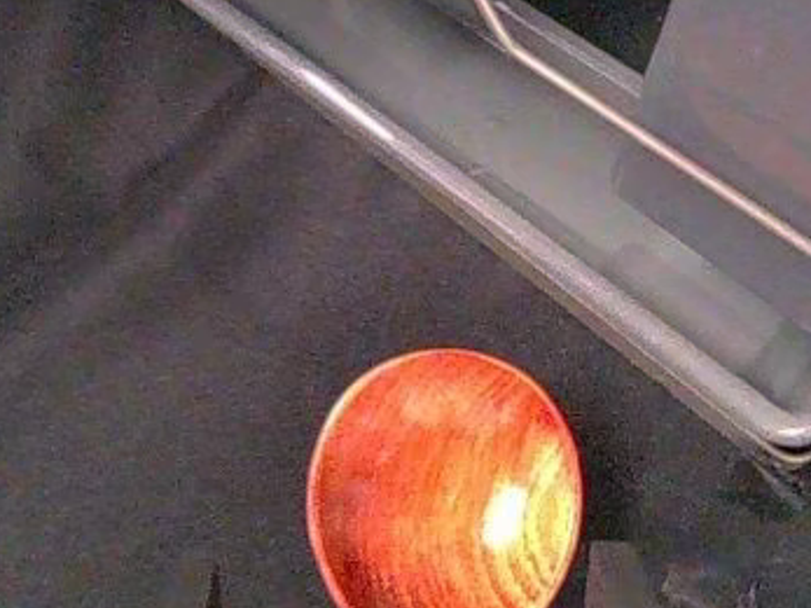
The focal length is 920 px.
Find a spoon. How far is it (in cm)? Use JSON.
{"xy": [445, 482], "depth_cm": 20.9}
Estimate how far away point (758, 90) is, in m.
0.162
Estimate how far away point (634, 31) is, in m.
0.295
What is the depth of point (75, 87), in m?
0.290
